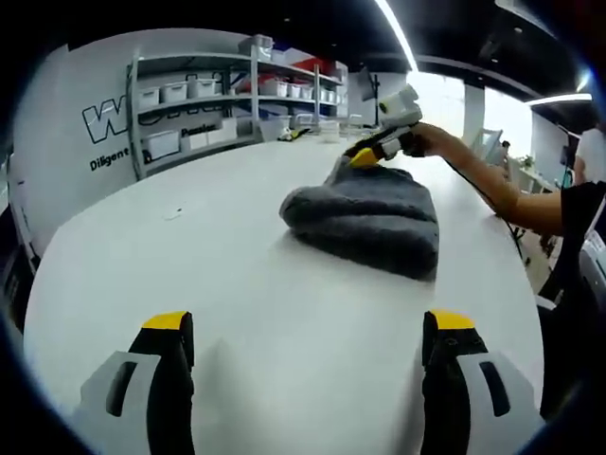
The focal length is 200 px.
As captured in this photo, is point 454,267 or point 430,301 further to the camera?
point 454,267

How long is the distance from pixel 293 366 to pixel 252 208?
269 mm

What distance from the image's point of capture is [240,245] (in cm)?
24.0

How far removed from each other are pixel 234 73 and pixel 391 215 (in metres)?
3.37

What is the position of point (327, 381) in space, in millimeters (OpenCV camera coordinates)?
(14, 103, 104)

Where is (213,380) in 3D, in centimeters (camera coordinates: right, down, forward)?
(-6.5, 10.8, 9.8)

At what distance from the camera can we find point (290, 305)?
6.44 inches

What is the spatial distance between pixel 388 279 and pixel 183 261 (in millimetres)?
237

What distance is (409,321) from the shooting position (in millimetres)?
140

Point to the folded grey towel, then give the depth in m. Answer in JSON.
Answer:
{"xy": [365, 220], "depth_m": 0.208}

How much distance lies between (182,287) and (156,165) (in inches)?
80.39

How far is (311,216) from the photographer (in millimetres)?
228

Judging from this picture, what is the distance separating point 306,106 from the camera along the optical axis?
12.960 feet

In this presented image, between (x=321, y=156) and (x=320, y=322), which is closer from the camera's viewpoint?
(x=320, y=322)

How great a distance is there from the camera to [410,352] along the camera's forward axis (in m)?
0.12

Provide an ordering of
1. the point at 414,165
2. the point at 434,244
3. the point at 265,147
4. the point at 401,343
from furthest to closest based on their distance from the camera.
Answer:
1. the point at 265,147
2. the point at 414,165
3. the point at 434,244
4. the point at 401,343

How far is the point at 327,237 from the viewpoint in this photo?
24.9 centimetres

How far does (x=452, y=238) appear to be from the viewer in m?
0.24
